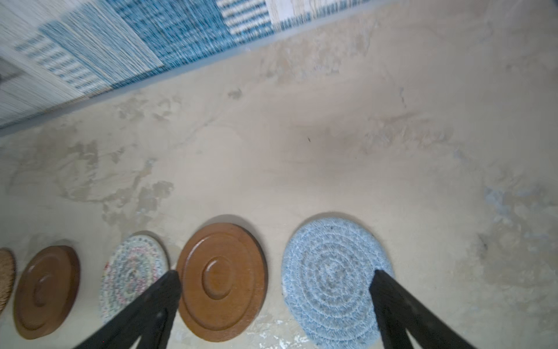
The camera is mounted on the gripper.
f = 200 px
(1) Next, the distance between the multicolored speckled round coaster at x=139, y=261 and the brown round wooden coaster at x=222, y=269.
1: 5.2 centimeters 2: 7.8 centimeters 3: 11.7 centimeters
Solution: 3
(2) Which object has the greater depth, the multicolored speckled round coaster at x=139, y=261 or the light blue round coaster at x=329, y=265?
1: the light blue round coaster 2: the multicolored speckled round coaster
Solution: 2
